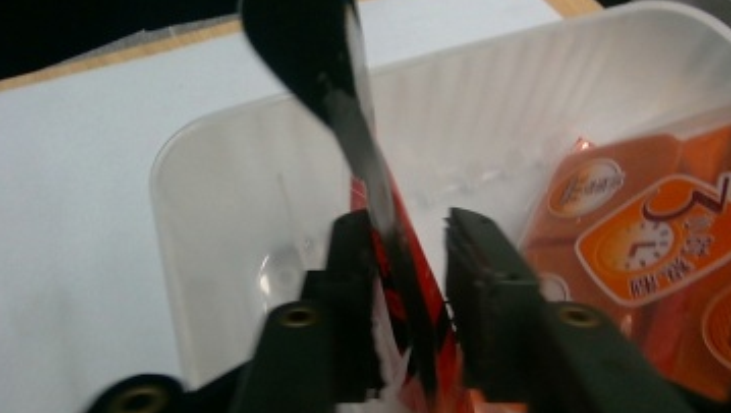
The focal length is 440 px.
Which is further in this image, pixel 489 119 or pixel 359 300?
pixel 489 119

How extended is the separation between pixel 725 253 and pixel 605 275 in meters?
0.037

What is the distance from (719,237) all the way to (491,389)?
0.360 feet

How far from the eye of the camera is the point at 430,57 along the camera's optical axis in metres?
0.175

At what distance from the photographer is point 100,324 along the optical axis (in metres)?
0.209

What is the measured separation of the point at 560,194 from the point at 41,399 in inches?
10.00

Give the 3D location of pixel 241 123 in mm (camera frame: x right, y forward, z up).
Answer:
(-45, 161, 30)

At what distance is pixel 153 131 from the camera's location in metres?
0.272

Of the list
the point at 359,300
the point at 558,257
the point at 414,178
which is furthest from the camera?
the point at 414,178

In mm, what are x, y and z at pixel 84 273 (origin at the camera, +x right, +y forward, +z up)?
(-141, 222, -34)

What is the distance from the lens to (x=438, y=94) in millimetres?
191

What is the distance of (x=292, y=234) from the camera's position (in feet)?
0.737

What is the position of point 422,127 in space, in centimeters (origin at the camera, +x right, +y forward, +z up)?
(2.6, 20.3, 3.6)

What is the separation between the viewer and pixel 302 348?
0.207 feet

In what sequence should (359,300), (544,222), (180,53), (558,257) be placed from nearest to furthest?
(359,300), (558,257), (544,222), (180,53)

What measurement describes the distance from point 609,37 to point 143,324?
25.5cm

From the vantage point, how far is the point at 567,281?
6.68 inches

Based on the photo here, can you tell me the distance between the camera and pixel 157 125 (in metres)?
0.275

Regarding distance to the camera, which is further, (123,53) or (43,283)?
(123,53)

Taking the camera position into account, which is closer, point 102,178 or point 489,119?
point 489,119

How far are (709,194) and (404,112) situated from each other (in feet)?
0.380

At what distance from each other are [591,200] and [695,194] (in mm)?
43

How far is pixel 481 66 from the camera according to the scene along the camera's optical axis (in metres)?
0.187
